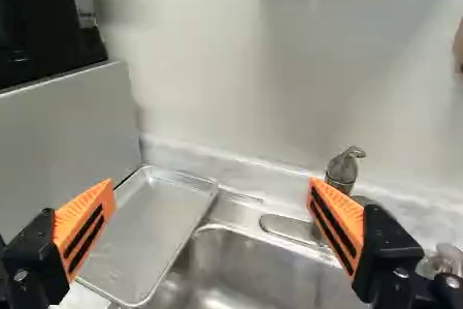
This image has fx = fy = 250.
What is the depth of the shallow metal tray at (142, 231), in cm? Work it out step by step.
Real size ≈ 31.8 cm
Edges: (104, 295), (178, 172)
Apparent size = √((178 − 104)² + (295 − 172)²) = 144 px
Distance = focal length × real size ÷ apparent size = 250 × 31.8 ÷ 144 = 55.2 cm
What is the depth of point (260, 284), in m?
0.54
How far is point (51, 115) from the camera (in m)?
0.41
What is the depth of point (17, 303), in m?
0.09
